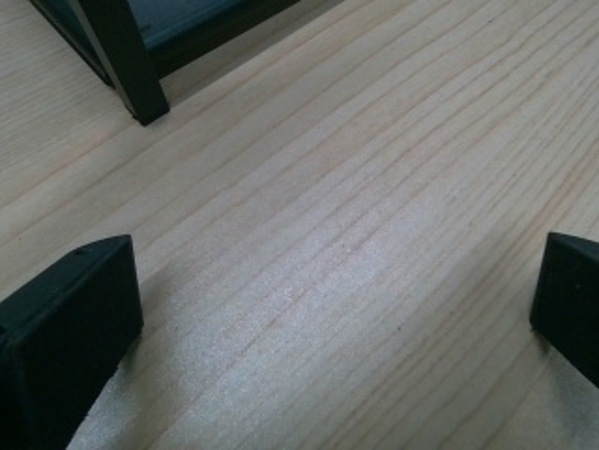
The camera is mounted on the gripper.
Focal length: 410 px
Input: Work out whether the spot at (238, 55) or the spot at (231, 400) is the more distant one.
Output: The spot at (238, 55)
Input: Find the depth of the spot at (261, 139).
Output: Approximately 58 mm
Input: Under 60 mm from the camera, the spot at (427, 347)? Yes or no?
Output: Yes
Input: How far is the spot at (379, 192) from me, looking through this camera?
Output: Approximately 54 mm
Input: i need the depth for the spot at (231, 66)
Output: Approximately 64 mm
Input: What is the distance between the camera and the spot at (274, 267)?
Output: Approximately 49 mm
